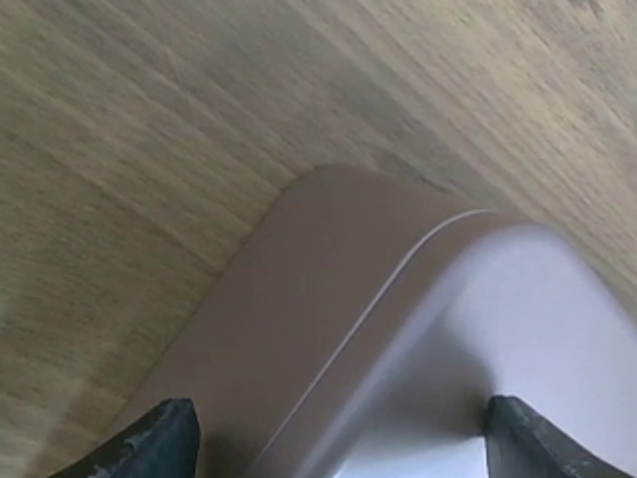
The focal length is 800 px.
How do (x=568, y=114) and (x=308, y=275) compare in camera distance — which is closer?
(x=308, y=275)

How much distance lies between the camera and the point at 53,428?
0.17 meters

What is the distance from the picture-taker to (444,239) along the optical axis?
144 mm

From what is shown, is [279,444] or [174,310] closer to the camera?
[279,444]

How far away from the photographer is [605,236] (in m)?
0.25

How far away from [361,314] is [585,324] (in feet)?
0.16

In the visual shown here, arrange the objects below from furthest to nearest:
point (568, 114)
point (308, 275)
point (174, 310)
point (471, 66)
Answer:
point (568, 114), point (471, 66), point (174, 310), point (308, 275)

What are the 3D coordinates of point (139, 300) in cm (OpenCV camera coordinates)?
(-4.0, 1.4, 17.7)

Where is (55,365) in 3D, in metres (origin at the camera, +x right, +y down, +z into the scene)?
(-0.056, 0.027, 0.171)

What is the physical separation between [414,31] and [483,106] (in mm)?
30

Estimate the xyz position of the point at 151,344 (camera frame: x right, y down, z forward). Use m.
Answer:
(-0.038, 0.024, 0.181)

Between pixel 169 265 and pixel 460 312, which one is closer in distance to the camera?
pixel 460 312

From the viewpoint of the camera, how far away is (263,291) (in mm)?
169

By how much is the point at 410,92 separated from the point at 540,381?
8.3 cm

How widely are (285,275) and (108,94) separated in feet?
0.17

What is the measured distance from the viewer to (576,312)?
156 millimetres

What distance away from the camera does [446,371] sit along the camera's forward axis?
0.14m

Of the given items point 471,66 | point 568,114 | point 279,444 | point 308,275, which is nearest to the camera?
point 279,444

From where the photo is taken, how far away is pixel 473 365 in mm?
144

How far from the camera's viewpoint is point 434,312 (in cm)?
13.8

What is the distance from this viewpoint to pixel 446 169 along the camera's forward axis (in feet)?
0.70

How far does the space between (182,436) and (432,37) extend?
117mm

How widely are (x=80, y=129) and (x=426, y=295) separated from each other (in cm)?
7.7
